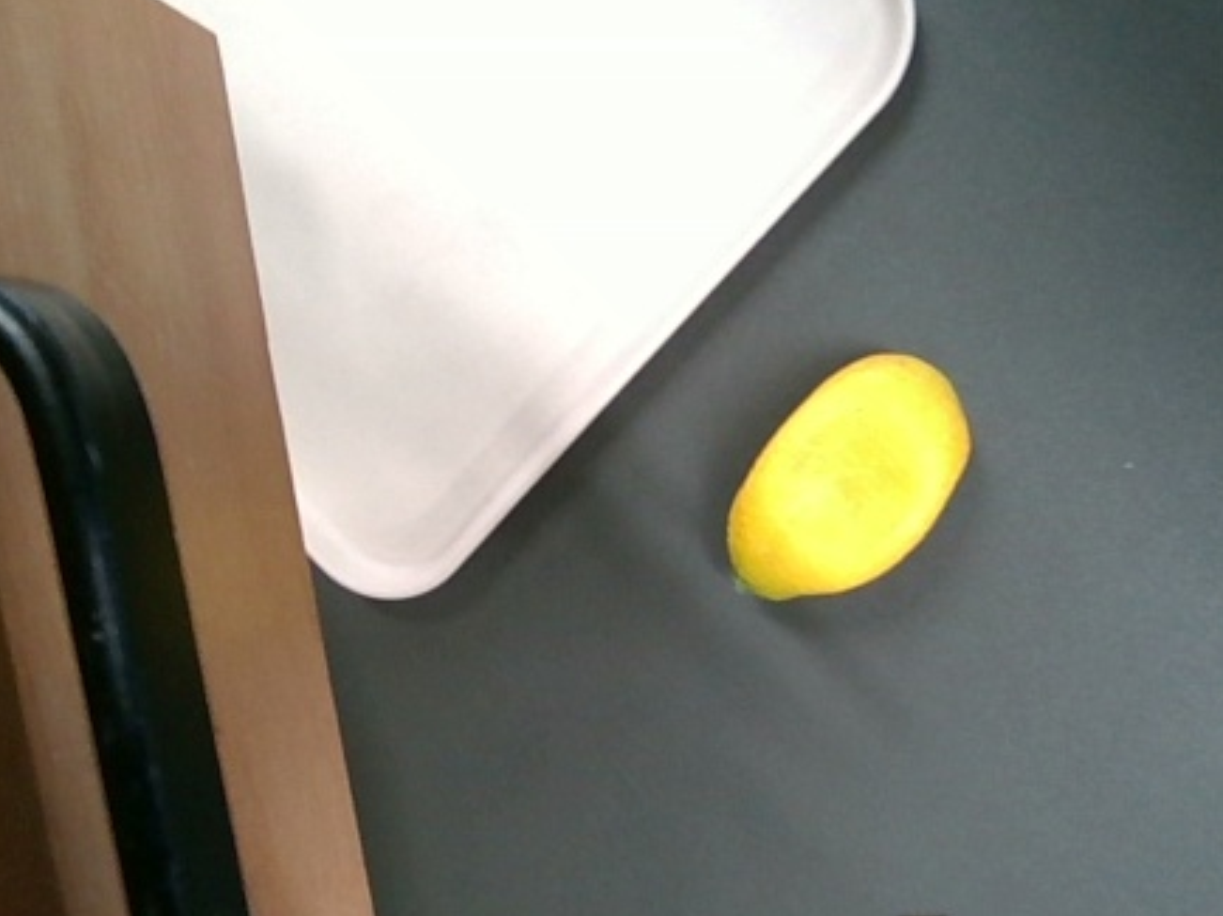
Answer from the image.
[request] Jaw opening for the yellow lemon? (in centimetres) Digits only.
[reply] 5
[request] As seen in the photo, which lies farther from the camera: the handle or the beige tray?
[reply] beige tray
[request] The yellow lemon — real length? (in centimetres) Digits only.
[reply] 9
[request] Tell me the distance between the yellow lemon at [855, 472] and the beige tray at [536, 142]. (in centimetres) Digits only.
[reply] 15
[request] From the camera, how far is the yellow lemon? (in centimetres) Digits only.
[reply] 32
